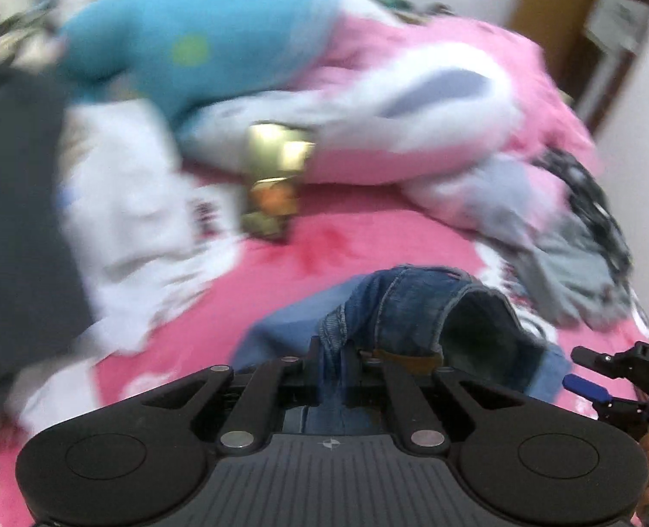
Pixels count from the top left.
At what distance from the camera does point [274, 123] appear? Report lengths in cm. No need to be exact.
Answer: Close to 35cm.
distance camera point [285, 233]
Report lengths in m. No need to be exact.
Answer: Maybe 0.41m.
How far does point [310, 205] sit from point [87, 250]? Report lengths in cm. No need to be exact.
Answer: Close to 32cm.
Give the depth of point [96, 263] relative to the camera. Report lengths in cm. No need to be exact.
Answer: About 26cm from the camera.
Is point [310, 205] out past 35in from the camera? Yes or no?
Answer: no
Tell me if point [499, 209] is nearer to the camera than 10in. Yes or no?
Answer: no
